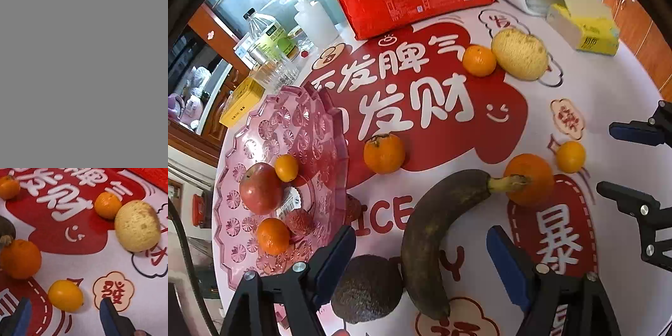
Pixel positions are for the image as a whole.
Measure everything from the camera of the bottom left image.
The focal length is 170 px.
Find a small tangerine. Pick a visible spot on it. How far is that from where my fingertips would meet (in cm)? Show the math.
Where the fingertips would meet: at (66, 304), depth ≈ 12.9 cm
Small tangerine: at (65, 295), depth ≈ 16.1 cm
Forward = object depth - fingertip depth = 16.1 - 12.9 = 3.2 cm
Right of the fingertips ≈ -0.1 cm
Down from the fingertips ≈ 0.0 cm
Total distance = √(forward² + right² + down²) = √(3.2² + (-0.1)² + 0.0²) = 3.2 cm
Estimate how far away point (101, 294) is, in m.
0.192
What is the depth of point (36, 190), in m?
0.265
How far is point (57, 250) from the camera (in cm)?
21.4
